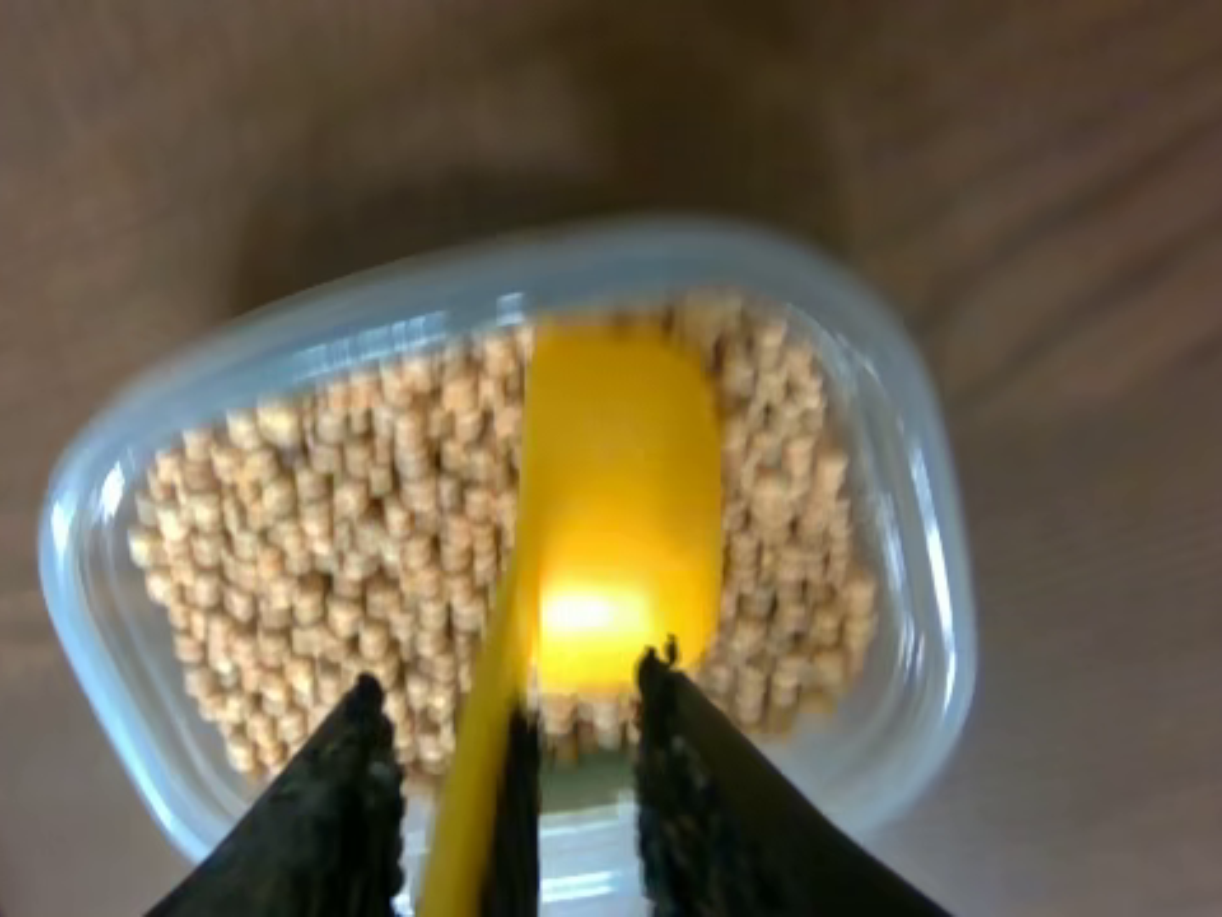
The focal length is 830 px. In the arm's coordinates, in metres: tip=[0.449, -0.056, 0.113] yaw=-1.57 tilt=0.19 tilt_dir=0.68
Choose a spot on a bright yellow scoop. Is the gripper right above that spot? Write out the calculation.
Bright yellow scoop: at (612, 584)
Going straight down, the gripper lands at: (550, 459)
Gap right in the picture ≈ 0.014 m
Gap up in the picture ≈ 0.005 m, after correcting for the viewing angle (in raw pixels, the point is below the landing spot)
Picture right, in the arm's axes = (cos(yaw), sin(yaw)) = (cos(-1.57), sin(-1.57)) = (0.001, -1.000)
Picture up, in the arm's axes = (-sin(yaw), cos(yaw)) = (1.000, 0.001)
Move = gap right · picture right + gap up · picture up = 0.014 · (0.001, -1.000) + 0.005 · (1.000, 0.001) = (0.005, -0.014) m
Target = tip + move = (0.449, -0.056) + (0.005, -0.014) = (0.454, -0.070) m
Distance to move = √(0.005² + (-0.014)²) = 0.015 m
Lined up (within 0.02 m)? 0.015 < 0.02, so yes
